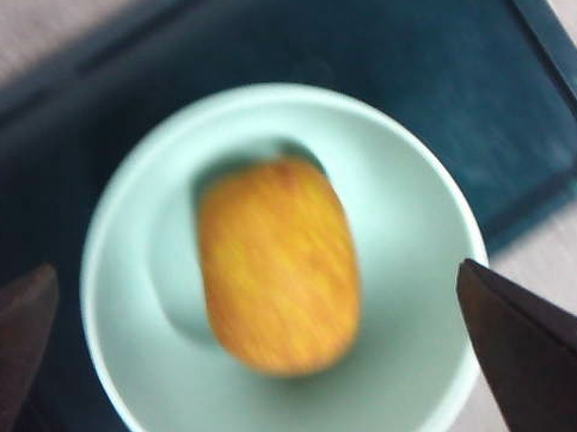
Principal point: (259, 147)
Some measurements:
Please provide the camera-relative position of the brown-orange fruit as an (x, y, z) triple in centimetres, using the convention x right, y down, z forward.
(0.6, 4.0, 18.1)
